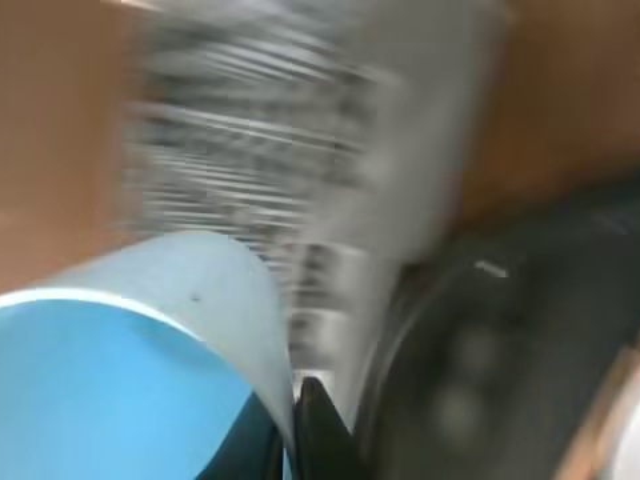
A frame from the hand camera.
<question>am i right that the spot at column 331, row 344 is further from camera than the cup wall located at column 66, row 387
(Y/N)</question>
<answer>Y</answer>
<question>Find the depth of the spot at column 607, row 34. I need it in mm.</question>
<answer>around 203 mm</answer>
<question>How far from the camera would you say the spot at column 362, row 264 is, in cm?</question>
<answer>around 25.7 cm</answer>
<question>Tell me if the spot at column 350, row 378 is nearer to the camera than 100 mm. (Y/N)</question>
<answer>N</answer>
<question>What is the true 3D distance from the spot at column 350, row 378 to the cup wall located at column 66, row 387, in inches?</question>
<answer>around 7.7 in</answer>
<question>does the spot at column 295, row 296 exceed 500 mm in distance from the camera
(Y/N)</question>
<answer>N</answer>
